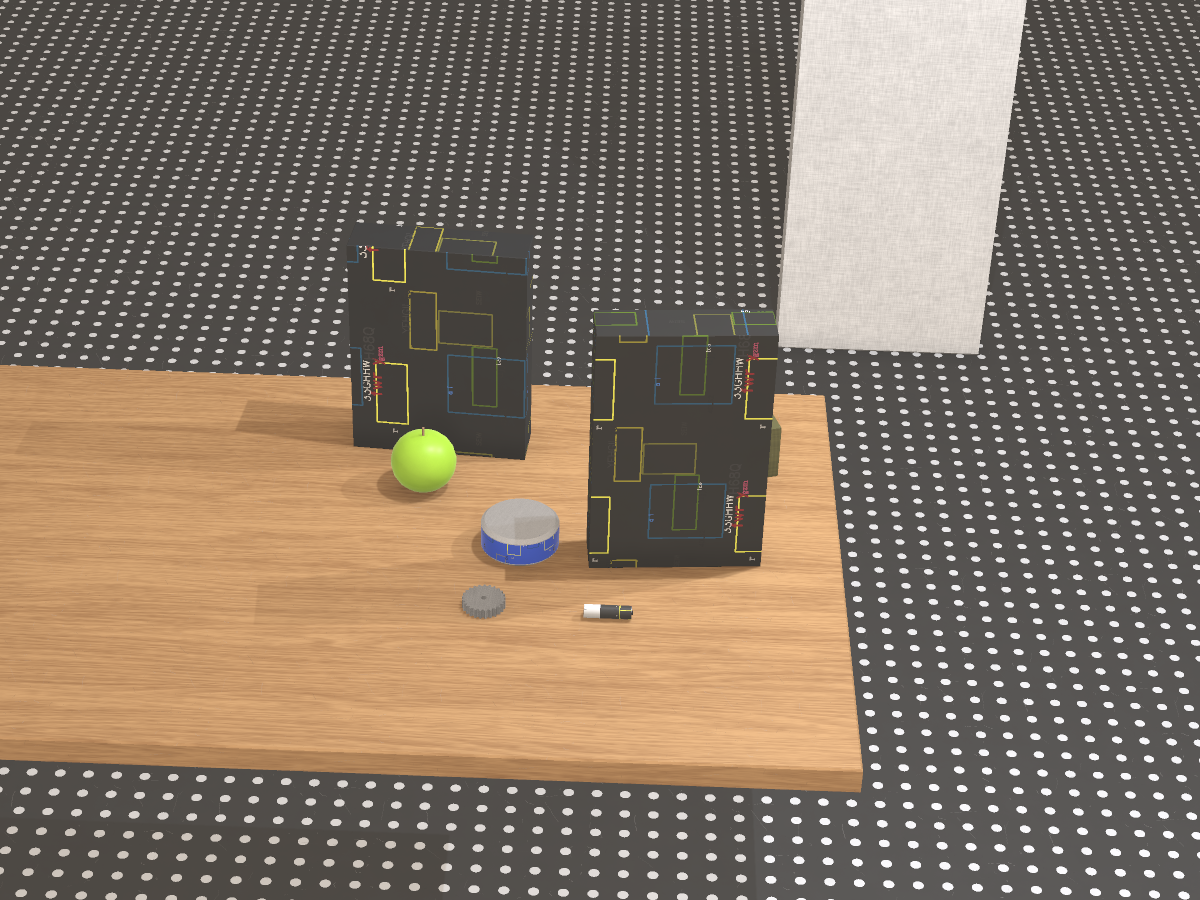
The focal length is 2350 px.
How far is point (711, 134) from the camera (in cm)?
510.6
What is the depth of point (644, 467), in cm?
245.7
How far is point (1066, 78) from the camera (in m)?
5.403
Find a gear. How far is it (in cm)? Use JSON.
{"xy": [483, 601], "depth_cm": 245.5}
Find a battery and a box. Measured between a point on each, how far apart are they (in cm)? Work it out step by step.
Battery: pixel (607, 611), depth: about 244.4 cm
Box: pixel (680, 437), depth: about 243.9 cm
Offset in the image plane: about 19.6 cm
Depth offset = 244.4 - 243.9 = 0.5 cm
Total distance = sqrt(offset in the image plane^2 + depth offset^2) = sqrt(19.6^2 + 0.5^2) = 19.6 cm
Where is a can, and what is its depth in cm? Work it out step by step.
Location: (520, 532)
Edge pixels: (481, 532), (558, 532)
Apparent size = 558 - 481 = 77 px
Actual size: about 8.3 cm
Distance from the camera = focal length * actual size / apparent size = 2350 * 8.3 / 77 = 253.3 cm
